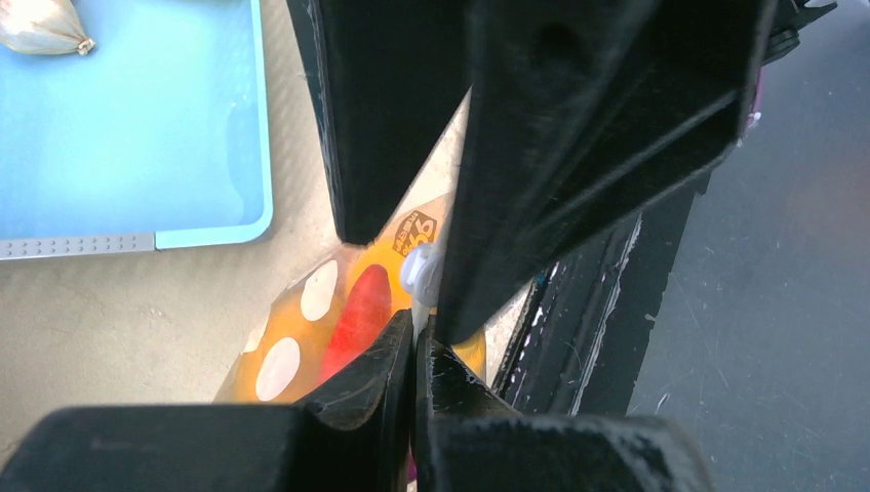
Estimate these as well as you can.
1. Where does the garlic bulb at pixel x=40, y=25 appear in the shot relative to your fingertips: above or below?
above
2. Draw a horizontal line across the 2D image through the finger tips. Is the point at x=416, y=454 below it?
yes
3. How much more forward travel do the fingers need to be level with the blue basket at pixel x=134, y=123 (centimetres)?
21.3 cm
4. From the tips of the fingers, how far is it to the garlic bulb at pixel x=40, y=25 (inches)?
13.8 in
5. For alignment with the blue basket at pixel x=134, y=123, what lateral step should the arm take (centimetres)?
22.6 cm to the left
